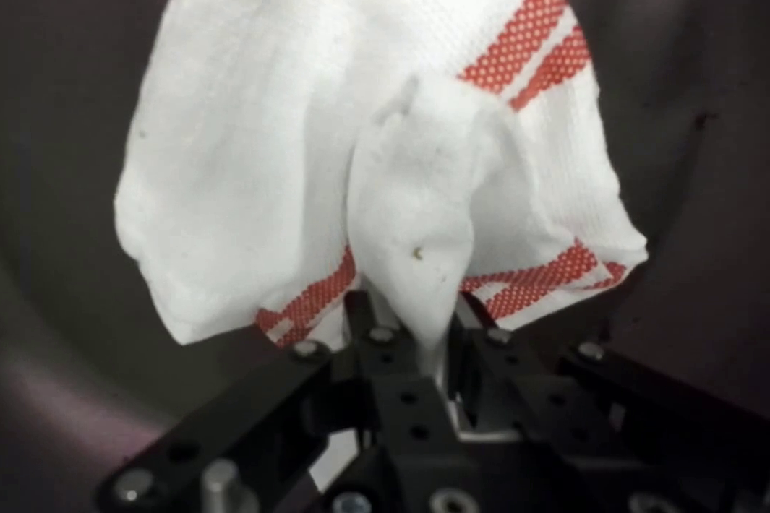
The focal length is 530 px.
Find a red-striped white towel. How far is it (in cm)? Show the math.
Position in the image: (377, 118)
Endpoints: (124, 168), (611, 168)
Size in the image = 611 − 124 = 487 px
Actual size ≈ 13.8 cm
Distance from the camera = focal length × actual size ÷ size in the image = 530 × 13.8 ÷ 487 = 15.0 cm
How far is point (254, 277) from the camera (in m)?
0.16
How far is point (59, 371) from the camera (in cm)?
20.4
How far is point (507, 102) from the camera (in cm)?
14.1
